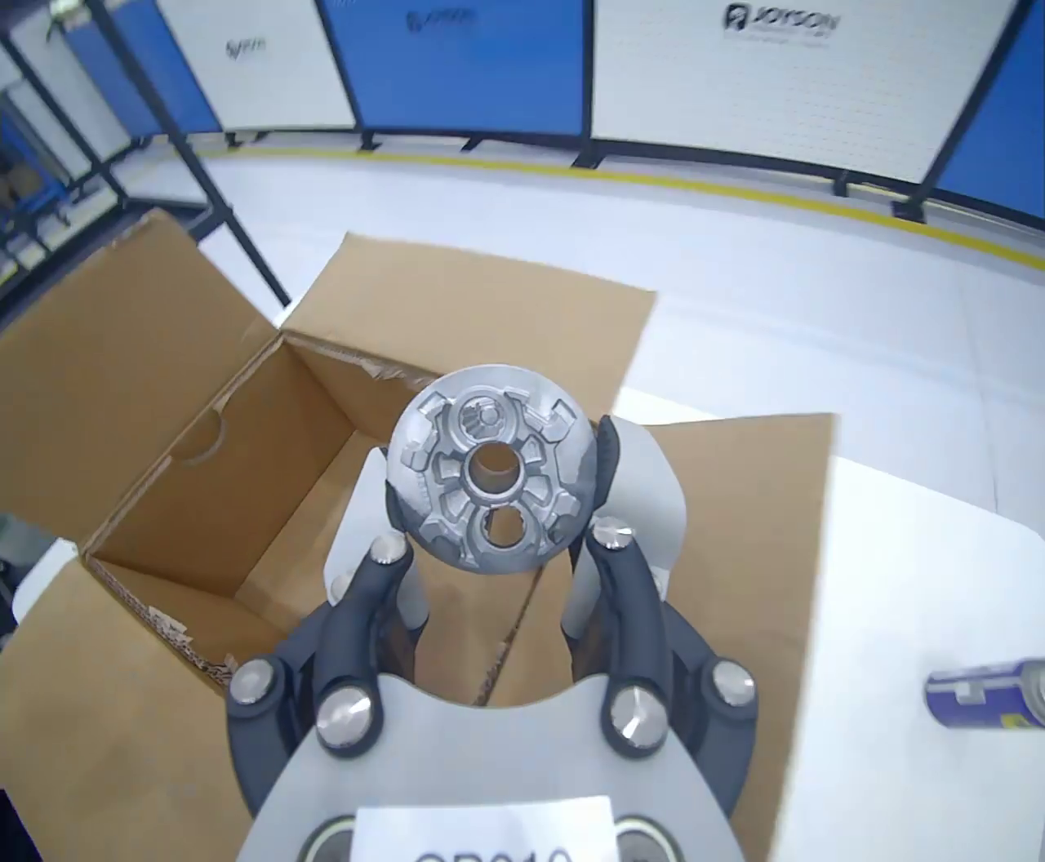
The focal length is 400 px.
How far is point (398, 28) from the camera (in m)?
1.88
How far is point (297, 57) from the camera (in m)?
2.16
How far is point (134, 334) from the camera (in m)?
0.28
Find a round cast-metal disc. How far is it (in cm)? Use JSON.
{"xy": [455, 459], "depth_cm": 10.2}
